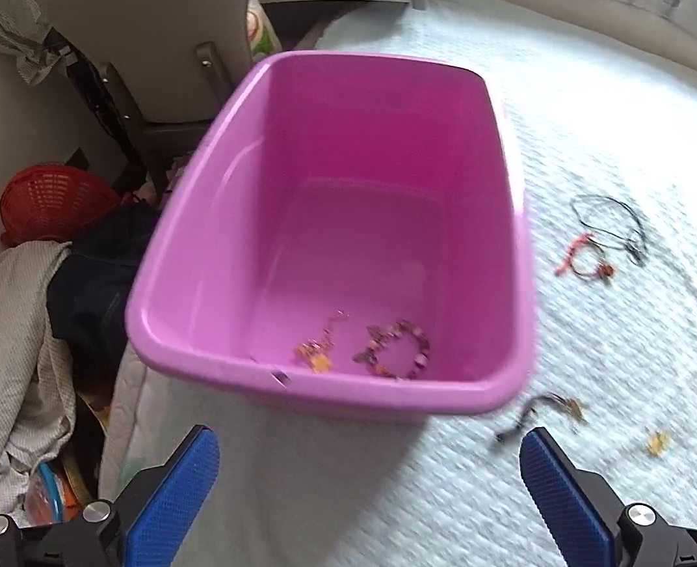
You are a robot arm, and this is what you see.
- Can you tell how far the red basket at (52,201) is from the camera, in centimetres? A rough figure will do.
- 71 centimetres
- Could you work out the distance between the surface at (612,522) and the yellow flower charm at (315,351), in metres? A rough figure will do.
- 0.35 metres
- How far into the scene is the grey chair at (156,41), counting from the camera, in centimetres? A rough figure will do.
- 60 centimetres
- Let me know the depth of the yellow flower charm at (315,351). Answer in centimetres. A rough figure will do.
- 40 centimetres
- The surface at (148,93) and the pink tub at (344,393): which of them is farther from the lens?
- the surface at (148,93)
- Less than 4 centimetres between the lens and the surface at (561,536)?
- no
